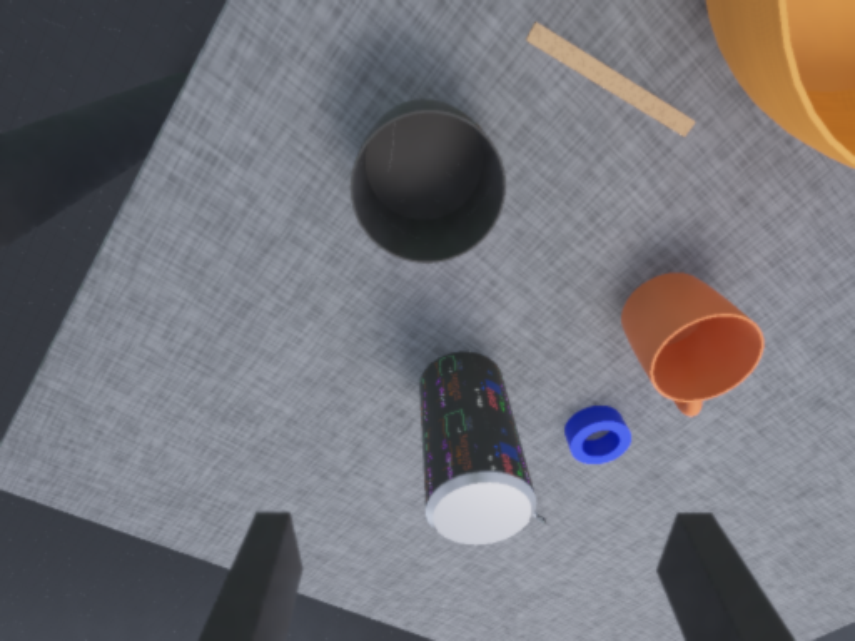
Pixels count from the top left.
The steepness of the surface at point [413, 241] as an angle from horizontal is 86 degrees.
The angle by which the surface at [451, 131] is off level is 0 degrees.
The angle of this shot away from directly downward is 33 degrees.
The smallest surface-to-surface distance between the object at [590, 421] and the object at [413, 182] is 8.1 inches.
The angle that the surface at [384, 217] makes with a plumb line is 6 degrees.
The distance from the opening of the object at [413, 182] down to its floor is 2.1 inches.
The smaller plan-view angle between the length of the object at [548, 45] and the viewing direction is 59 degrees.
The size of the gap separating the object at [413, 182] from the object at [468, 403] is 4.0 inches.
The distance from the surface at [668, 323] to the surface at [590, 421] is 4.9 inches.
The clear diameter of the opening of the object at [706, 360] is 2.7 inches.
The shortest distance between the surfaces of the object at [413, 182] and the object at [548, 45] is 1.9 inches.
